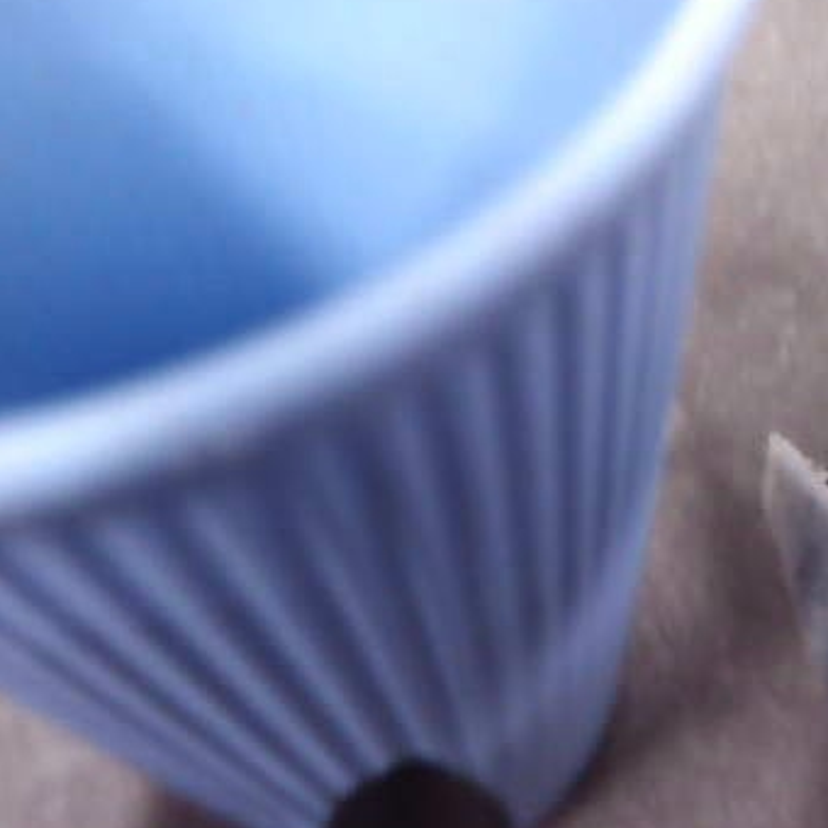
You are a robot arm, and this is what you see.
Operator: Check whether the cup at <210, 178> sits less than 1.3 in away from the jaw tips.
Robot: no
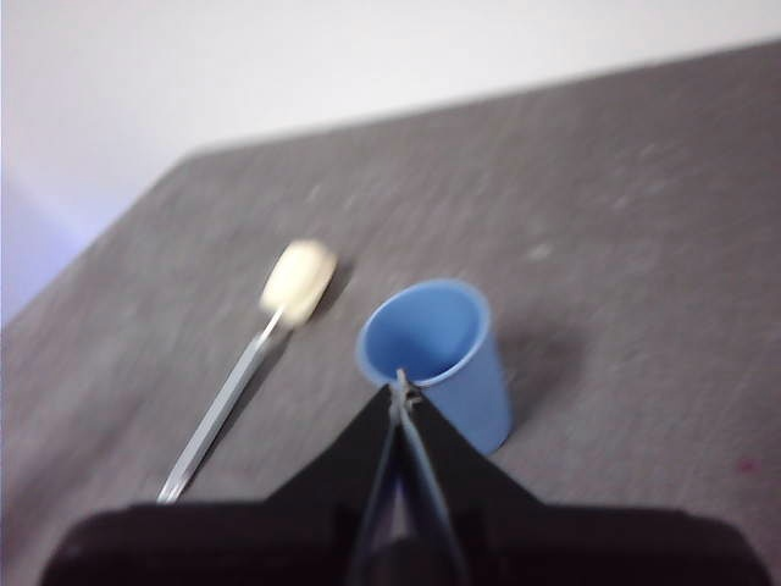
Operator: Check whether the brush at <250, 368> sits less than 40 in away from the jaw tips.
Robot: yes
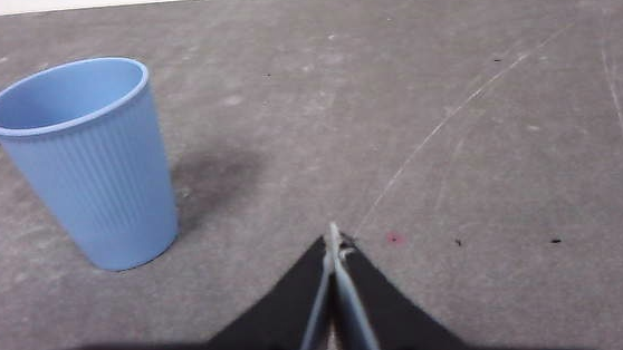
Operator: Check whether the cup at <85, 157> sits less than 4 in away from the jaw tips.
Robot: no
